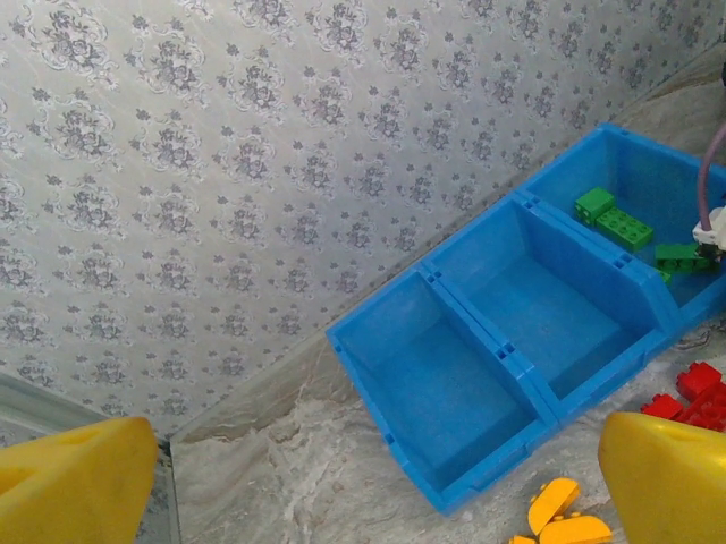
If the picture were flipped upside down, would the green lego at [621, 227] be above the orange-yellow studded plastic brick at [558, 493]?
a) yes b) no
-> b)
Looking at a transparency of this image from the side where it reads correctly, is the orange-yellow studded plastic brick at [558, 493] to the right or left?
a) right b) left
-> a)
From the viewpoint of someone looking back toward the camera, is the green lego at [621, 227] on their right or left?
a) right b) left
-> b)
